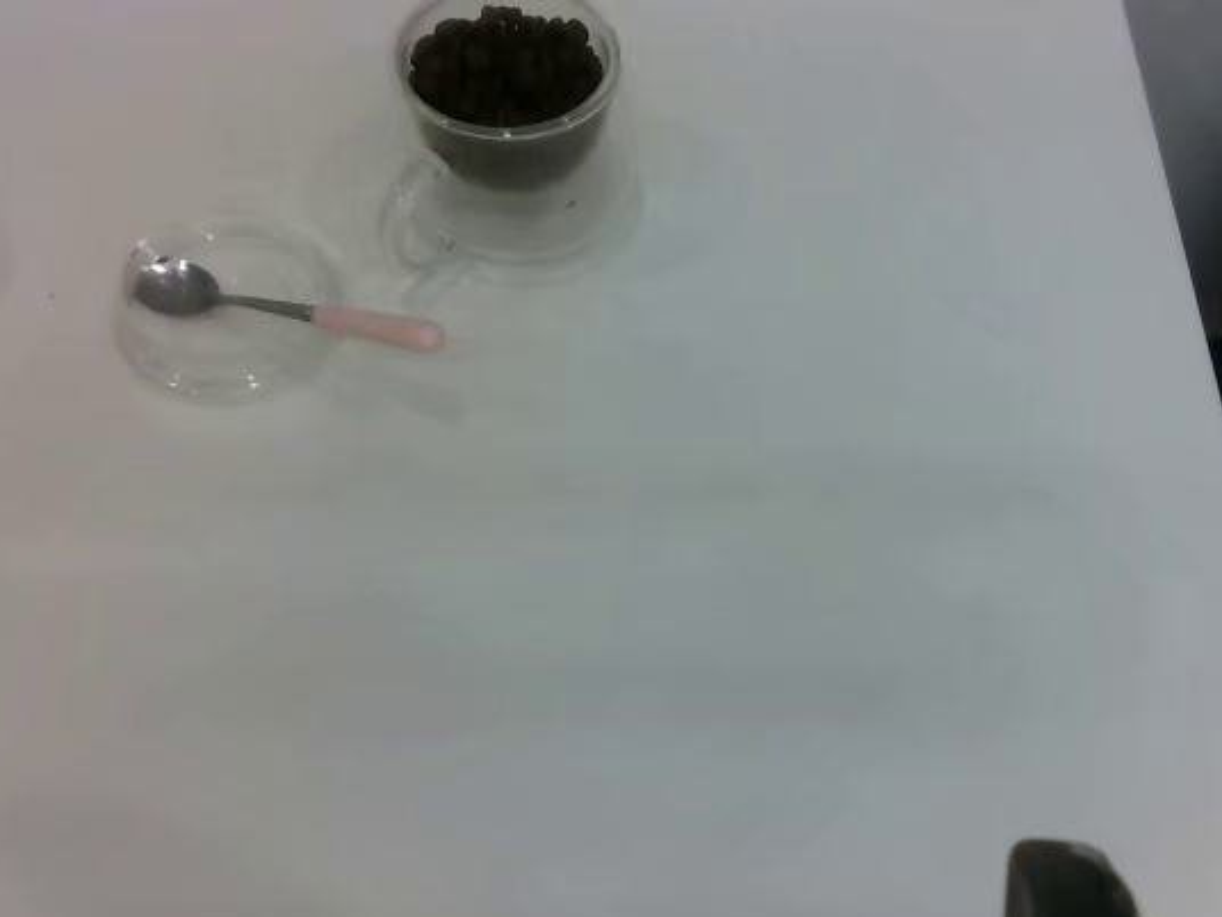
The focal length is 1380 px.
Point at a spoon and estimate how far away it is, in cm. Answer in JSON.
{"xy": [172, 286], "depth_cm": 55.9}
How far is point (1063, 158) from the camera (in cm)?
62.9
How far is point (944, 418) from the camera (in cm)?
55.8
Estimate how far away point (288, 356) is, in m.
0.551
